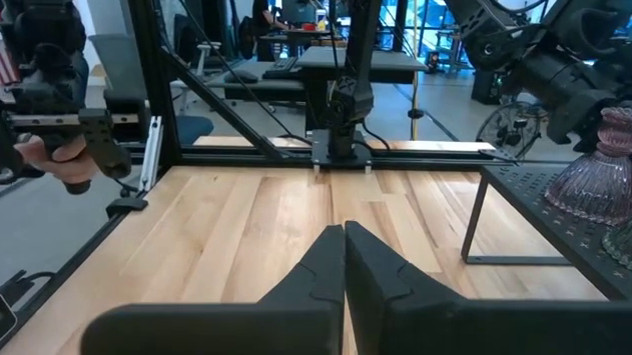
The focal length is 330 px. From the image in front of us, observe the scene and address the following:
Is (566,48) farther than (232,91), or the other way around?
(232,91)

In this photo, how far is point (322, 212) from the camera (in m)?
0.54

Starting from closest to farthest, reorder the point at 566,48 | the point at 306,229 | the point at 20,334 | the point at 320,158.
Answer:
the point at 20,334 < the point at 566,48 < the point at 306,229 < the point at 320,158

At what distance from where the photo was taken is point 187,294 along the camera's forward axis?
377 mm

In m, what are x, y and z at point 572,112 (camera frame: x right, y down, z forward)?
(0.246, -0.062, 0.310)

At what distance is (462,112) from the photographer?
4305 millimetres

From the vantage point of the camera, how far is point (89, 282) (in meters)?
0.39

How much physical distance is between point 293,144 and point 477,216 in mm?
478

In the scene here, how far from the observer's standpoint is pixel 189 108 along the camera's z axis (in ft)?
11.49

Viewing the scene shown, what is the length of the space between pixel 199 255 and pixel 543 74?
48.2cm

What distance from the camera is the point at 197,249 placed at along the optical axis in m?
0.45

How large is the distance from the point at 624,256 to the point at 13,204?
2.63 m

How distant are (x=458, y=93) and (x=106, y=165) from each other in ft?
18.38

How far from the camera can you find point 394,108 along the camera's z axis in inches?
169.16

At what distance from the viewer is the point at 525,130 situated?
2.63 meters

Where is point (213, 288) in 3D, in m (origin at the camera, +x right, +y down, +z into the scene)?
(-0.122, 0.133, 0.386)

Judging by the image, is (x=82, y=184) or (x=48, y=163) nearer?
(x=48, y=163)

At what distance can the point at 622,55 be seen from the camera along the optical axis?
32.6 cm

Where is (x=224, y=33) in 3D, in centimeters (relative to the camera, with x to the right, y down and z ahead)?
(-132.3, -209.6, 470.8)

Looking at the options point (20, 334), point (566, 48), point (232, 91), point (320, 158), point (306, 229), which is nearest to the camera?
point (20, 334)

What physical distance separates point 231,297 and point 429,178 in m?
0.46

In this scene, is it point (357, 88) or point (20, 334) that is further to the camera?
point (357, 88)

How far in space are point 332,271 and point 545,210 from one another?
0.31m
